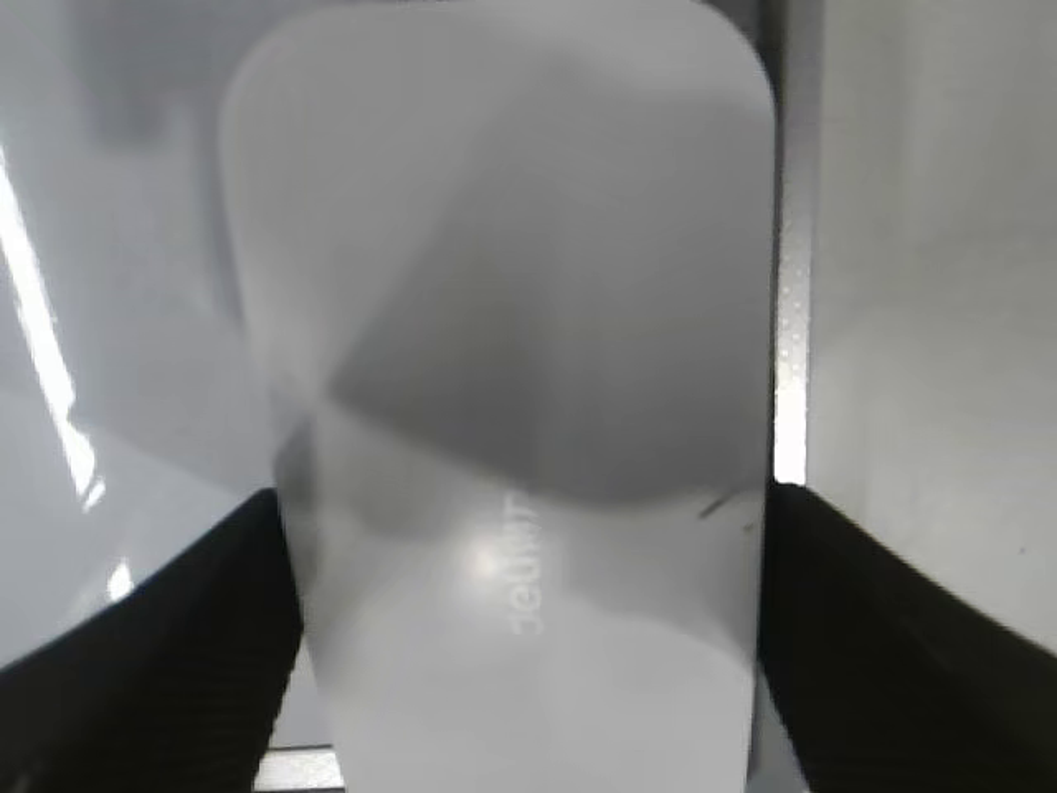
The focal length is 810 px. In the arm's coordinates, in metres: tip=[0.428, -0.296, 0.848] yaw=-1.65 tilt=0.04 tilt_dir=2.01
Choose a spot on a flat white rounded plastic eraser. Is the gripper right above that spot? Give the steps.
Flat white rounded plastic eraser: at (504, 331)
Where the gripper would land: (524, 536)
Gap right in the picture ≈ -0.002 m
Gap up in the picture ≈ 0.039 m
Picture right, in the arm's axes = (cos(yaw), sin(yaw)) = (cos(-1.65), sin(-1.65)) = (-0.079, -0.997)
Picture up, in the arm's axes = (-sin(yaw), cos(yaw)) = (0.997, -0.079)
Move = gap right × picture right + gap up × picture up = -0.002 × (-0.079, -0.997) + 0.039 × (0.997, -0.079) = (0.039, -0.001) m
Target = tip + move = (0.428, -0.296) + (0.039, -0.001) = (0.467, -0.297) m
Length of the move = √(0.039² + (-0.001)²) = 0.039 m
Lined up (within 0.02 m)? 0.039 ≥ 0.02, so no
